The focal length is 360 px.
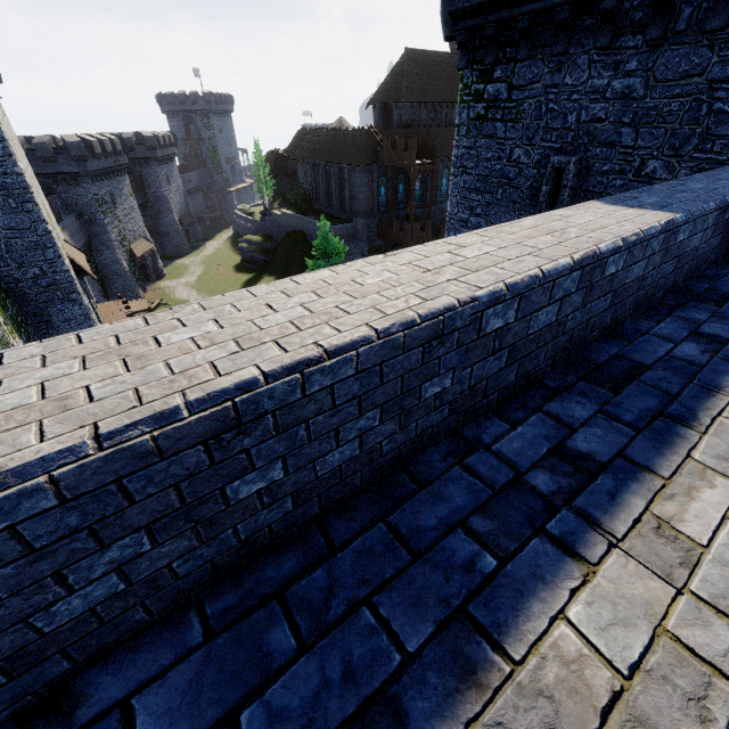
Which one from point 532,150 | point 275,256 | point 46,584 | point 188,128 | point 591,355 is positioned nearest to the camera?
point 46,584

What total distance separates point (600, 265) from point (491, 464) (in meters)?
1.82

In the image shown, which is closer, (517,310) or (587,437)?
(517,310)

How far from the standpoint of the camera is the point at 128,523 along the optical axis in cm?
131

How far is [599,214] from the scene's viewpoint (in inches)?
142

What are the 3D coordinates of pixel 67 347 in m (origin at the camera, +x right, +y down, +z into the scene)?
(-1.33, -0.07, 1.63)

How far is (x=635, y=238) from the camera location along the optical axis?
303 centimetres

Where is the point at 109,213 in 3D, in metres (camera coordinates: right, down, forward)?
(-29.18, -17.30, 41.78)

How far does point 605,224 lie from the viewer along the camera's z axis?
3266 mm

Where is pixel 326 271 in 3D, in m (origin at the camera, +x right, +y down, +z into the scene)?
(-0.25, -0.61, 2.40)

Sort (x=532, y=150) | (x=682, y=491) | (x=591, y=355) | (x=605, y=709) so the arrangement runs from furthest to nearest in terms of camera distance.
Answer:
(x=532, y=150) → (x=591, y=355) → (x=682, y=491) → (x=605, y=709)

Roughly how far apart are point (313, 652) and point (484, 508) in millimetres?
1118

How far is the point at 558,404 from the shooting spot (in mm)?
2777

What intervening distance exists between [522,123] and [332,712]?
41.8 feet

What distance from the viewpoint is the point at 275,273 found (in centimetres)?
4981

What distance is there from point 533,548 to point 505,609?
1.21 feet

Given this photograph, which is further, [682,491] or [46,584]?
[682,491]

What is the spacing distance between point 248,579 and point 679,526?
2.26 meters

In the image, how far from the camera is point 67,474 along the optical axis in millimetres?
1111

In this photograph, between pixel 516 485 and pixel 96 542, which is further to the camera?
pixel 516 485

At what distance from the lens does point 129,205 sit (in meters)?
46.2

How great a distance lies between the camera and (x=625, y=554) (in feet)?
5.99

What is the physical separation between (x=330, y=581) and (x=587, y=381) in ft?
8.40
